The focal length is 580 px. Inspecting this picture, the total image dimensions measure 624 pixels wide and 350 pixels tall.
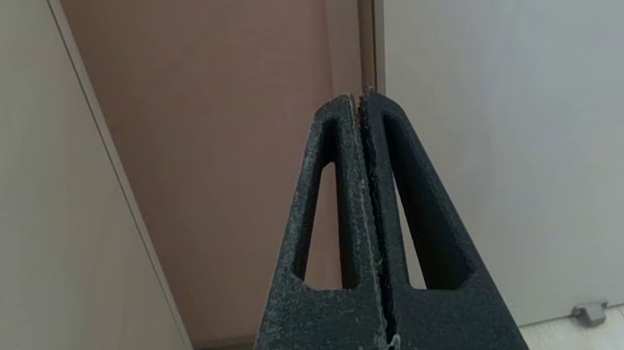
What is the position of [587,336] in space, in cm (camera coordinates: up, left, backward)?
(-25.5, -43.6, -92.7)

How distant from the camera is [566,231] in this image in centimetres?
81.1

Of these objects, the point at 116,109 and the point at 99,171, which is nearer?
the point at 99,171

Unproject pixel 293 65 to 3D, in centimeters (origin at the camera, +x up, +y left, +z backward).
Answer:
(12.5, 2.2, -65.1)

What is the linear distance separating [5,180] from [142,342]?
283 millimetres

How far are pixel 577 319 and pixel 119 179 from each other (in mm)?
764

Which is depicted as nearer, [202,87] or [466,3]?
[466,3]

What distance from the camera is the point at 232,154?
2.376ft

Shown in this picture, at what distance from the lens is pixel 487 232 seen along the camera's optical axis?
79.2 cm

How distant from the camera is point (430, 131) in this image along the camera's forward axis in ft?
2.19

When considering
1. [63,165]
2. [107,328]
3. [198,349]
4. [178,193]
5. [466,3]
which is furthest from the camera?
[198,349]

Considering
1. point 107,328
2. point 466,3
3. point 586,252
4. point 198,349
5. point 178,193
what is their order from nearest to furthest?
1. point 107,328
2. point 466,3
3. point 178,193
4. point 586,252
5. point 198,349

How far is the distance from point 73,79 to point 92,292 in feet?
0.58

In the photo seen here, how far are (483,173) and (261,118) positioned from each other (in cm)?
28.4

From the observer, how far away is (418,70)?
2.005 feet

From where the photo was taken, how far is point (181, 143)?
70.5cm

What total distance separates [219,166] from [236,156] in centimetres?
2.8

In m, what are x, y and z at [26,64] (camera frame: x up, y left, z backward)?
(0.078, 0.201, -0.397)

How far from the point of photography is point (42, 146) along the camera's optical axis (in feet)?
1.34

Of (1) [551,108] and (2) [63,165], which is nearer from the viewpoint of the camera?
(2) [63,165]

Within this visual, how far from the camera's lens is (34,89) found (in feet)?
1.33

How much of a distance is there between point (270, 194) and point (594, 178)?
1.394ft

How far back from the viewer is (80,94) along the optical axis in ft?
1.61
